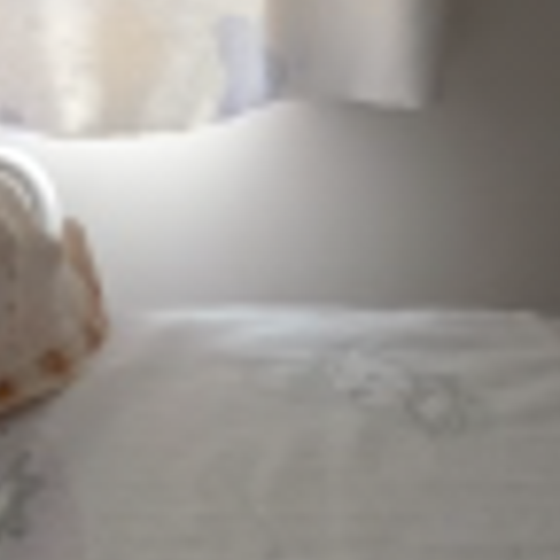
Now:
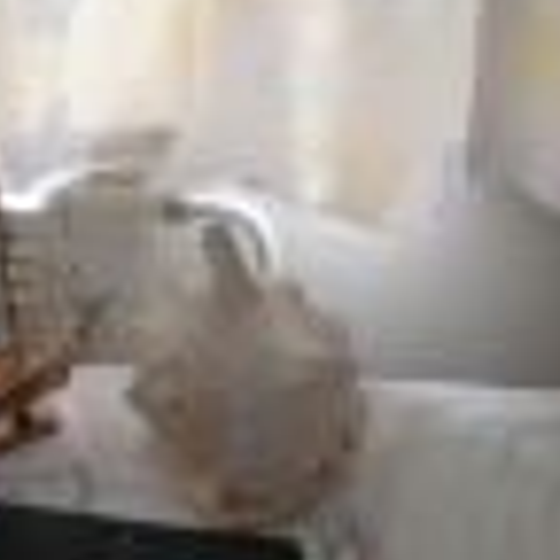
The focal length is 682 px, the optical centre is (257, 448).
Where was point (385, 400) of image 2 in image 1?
[142, 325]
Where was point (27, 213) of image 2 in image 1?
out of view
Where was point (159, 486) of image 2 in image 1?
out of view
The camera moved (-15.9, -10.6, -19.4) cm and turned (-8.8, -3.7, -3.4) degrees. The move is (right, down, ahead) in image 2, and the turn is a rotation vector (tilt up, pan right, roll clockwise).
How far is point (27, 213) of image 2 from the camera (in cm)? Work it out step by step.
In image 1: out of view, so can't triangulate
Depth ≈ 68.7 cm
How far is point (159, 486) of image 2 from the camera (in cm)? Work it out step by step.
In image 1: out of view, so can't triangulate
Depth ≈ 52.6 cm
